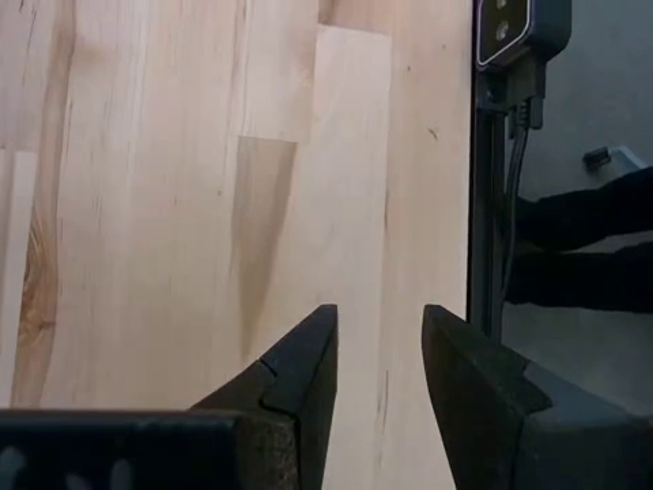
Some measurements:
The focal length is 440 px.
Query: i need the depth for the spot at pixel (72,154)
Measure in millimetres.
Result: 221 mm
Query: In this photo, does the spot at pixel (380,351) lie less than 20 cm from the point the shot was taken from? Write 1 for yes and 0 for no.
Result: 0
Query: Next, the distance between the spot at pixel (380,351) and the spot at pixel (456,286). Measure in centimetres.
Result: 5.8 cm
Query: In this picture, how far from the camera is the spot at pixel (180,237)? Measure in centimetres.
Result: 22.7 cm
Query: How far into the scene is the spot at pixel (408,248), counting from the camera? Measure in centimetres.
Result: 24.7 cm
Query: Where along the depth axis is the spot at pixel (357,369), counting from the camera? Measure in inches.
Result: 9.3 in
